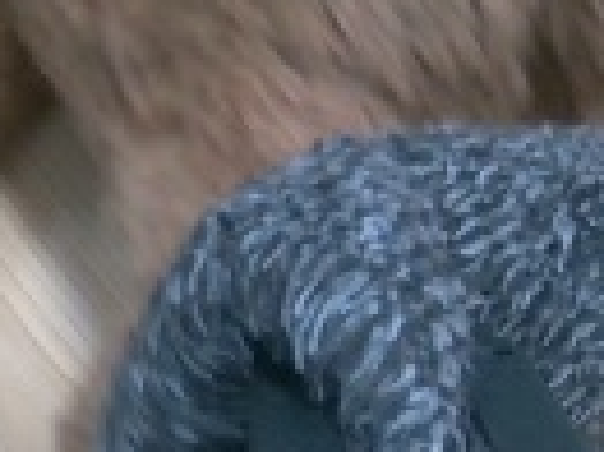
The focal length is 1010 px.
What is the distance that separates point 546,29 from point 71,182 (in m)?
0.130

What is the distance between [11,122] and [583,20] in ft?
0.462

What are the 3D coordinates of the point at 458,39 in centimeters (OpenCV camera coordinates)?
(3.3, -3.8, 21.6)

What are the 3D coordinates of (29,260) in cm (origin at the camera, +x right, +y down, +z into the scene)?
(-7.1, 0.9, 26.3)

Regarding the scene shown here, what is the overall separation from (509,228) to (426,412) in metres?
0.038

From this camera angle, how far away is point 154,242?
0.216m

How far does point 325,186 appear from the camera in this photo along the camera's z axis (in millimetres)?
115

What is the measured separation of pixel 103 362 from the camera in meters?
0.247

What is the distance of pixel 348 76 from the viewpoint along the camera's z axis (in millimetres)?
215

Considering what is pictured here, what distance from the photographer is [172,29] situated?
221 millimetres

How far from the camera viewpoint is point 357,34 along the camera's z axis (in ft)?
0.702

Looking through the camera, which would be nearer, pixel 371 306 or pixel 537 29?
pixel 371 306

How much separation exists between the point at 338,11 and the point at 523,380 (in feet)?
0.438

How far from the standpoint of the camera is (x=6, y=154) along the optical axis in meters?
0.280

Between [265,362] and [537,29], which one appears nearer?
[265,362]

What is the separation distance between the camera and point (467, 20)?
21.6cm

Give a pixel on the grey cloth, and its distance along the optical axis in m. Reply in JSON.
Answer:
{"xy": [472, 260], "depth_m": 0.114}

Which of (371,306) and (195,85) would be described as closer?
(371,306)
